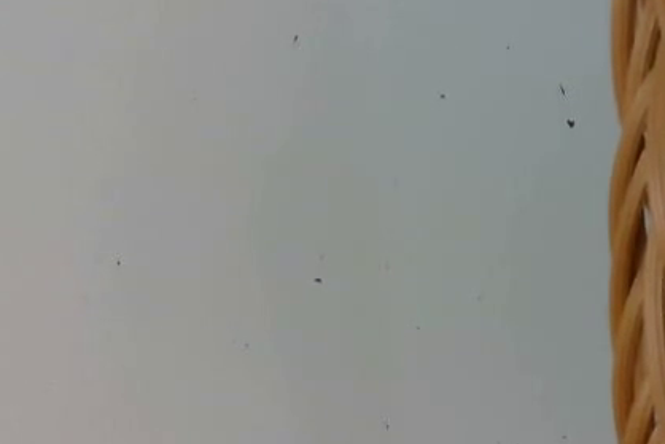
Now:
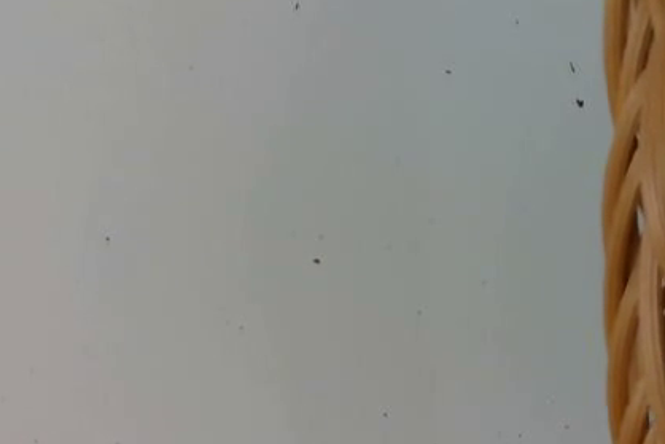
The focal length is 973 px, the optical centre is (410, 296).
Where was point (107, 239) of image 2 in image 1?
[118, 260]
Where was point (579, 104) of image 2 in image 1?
[570, 124]
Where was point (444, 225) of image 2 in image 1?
[443, 242]
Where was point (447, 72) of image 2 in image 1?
[444, 95]
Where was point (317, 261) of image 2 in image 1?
[318, 280]
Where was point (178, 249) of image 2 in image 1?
[186, 268]
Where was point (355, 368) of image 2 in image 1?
[358, 382]
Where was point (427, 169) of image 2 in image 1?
[425, 189]
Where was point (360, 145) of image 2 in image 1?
[360, 167]
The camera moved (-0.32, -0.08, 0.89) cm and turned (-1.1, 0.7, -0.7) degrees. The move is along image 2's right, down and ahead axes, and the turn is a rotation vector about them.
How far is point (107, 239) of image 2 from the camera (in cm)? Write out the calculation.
Match in image 1: (118, 260)
Lens distortion: small
Without the rotation = (118, 260) rotated by (1.1, -0.7, 0.7) degrees = (105, 237)
Disparity in x = 105 - 107 = -2 px, too small to triangulate
Depth ≈ 22.9 cm
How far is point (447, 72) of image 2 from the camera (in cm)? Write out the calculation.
Match in image 1: (444, 95)
Lens distortion: small
Without the rotation = (444, 95) rotated by (1.1, -0.7, 0.7) degrees = (435, 76)
Disparity in x = 435 - 447 = -12 px
Pixels from centre = 435 - 410 = 25 px
Depth = (focal length * move right - pixels from centre * move ahead) / disparity = (973 * (-0.32) - 25 * 0.89) / (-12) = (-311.36 - 22.25) / (-12) = -333.61 / (-12) = 27.8 cm
